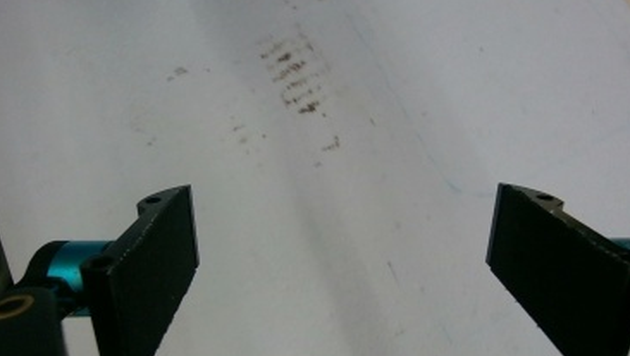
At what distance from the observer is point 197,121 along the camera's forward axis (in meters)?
0.28

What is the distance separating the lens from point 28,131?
27.3 centimetres

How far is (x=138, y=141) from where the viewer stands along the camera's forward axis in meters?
0.27

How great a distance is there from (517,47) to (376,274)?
20.6cm

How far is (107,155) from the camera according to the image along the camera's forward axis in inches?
10.62

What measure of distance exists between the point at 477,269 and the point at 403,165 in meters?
0.09

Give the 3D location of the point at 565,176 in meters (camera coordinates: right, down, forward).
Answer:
(0.180, -0.001, 0.273)

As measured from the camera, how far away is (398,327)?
0.25 m

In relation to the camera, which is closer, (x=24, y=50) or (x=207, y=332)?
(x=207, y=332)

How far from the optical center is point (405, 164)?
0.27 meters

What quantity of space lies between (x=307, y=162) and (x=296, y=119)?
3.4 centimetres

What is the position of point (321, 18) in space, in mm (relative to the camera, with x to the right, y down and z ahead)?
(4, -126, 296)

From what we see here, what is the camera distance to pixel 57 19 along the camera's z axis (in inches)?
11.52

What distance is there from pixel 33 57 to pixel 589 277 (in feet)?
1.20

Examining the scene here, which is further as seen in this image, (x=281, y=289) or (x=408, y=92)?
(x=408, y=92)

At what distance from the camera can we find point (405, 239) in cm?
26.1

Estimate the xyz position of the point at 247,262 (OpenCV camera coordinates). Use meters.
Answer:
(-0.047, 0.058, 0.255)

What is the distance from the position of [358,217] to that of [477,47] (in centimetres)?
16.3

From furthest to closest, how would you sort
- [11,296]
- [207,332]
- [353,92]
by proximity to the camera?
1. [353,92]
2. [207,332]
3. [11,296]

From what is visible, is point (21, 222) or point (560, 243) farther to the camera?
point (21, 222)

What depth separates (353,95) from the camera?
0.28 meters

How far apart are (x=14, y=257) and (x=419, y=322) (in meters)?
0.28

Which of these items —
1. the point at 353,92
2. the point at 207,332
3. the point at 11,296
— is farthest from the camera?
the point at 353,92
